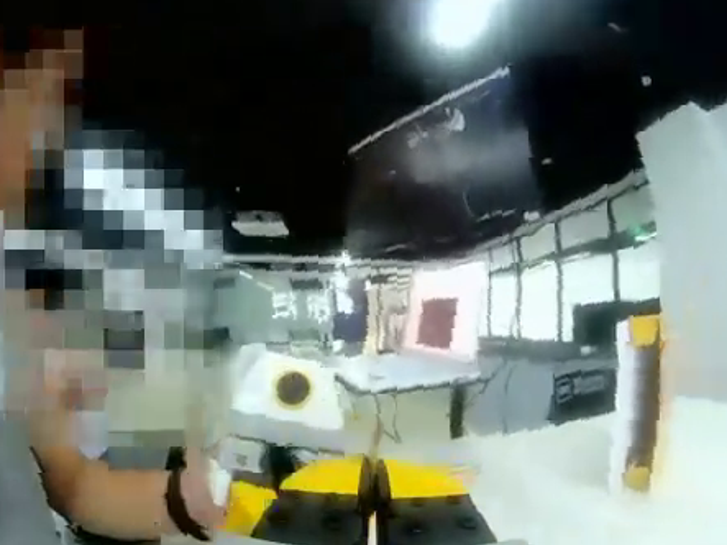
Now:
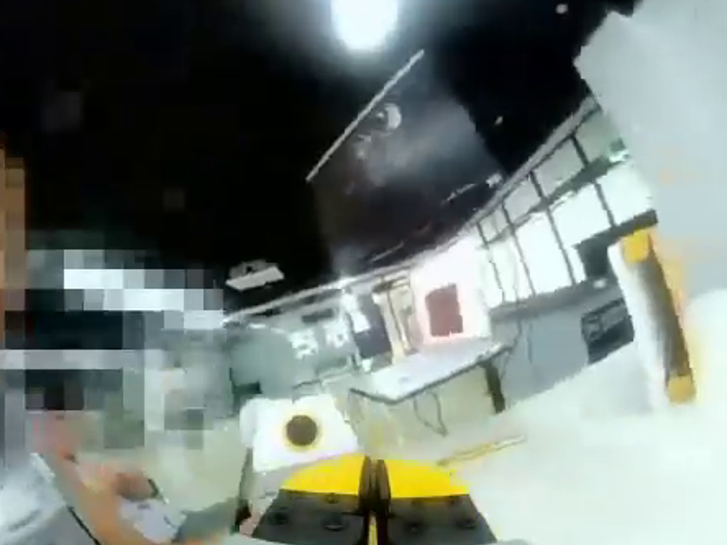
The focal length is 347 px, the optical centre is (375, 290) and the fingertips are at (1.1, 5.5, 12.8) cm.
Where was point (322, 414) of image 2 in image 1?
[317, 380]
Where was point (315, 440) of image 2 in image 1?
[303, 403]
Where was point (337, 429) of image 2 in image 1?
[327, 399]
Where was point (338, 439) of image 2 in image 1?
[327, 410]
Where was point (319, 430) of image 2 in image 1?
[310, 395]
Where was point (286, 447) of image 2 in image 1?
[274, 399]
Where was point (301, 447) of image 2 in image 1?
[288, 405]
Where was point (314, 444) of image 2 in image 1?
[301, 405]
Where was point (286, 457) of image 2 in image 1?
[272, 408]
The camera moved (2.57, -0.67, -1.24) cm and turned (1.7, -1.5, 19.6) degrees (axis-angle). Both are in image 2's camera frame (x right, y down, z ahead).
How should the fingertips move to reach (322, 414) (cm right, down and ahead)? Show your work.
Same point in image 1: (317, 380)
Lens distortion: small
Corrected for the turn = (317, 380) rotated by (-1.7, 1.5, -19.6) degrees = (361, 403)
Parallax in x = 361 − 322 = 39 px
Pixels from centre = 361 − 375 = -14 px
Depth = (focal length × move right − pixels from centre × move ahead) ÷ parallax = (347 × 2.57 − (-14) × (-1.24)) ÷ 39 = (891.79 − 17.36) ÷ 39 = 874.43 ÷ 39 = 22.4 cm
Right of the camera ≈ -3.6 cm
Down from the camera ≈ 8.4 cm
Offset = (right, down, depth) − fingertips = (-3.6, 8.4, 22.4) − (1.1, 5.5, 12.8) = (-4.7, 2.9, 9.6) cm
Would the fingertips close on that exact spot? no
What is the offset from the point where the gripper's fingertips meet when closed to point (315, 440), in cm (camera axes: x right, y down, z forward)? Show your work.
Same point in image 1: (303, 403)
Lens distortion: small
Corrected for the turn = (303, 403) rotated by (-1.7, 1.5, -19.6) degrees = (356, 430)
Parallax in x = 356 − 315 = 41 px
Pixels from centre = 356 − 375 = -19 px
Depth = (focal length × move right − pixels from centre × move ahead) ÷ parallax = (347 × 2.57 − (-19) × (-1.24)) ÷ 41 = (891.79 − 23.56) ÷ 41 = 868.23 ÷ 41 = 21.2 cm
Right of the camera ≈ -4.0 cm
Down from the camera ≈ 9.9 cm
Offset = (right, down, depth) − fingertips = (-4.0, 9.9, 21.2) − (1.1, 5.5, 12.8) = (-5.1, 4.4, 8.4) cm
Would the fingertips close on that exact spot? no
